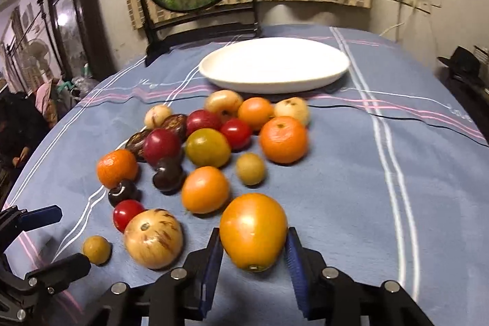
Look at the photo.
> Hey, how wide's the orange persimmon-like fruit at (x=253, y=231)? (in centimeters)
3.5 cm
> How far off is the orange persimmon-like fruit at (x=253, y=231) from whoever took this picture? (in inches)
3.9 in
